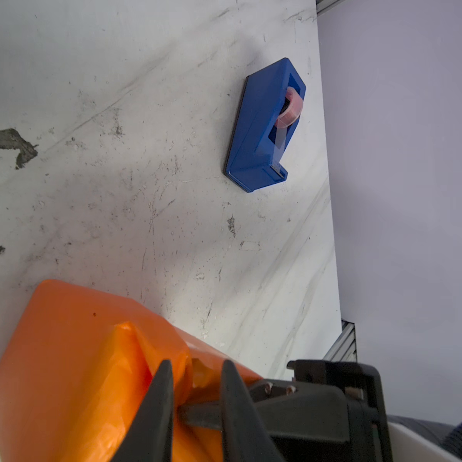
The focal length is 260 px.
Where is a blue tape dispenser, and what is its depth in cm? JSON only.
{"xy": [272, 104], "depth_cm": 32.9}
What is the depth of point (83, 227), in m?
0.23
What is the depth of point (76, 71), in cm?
22.6
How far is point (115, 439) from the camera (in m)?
0.10
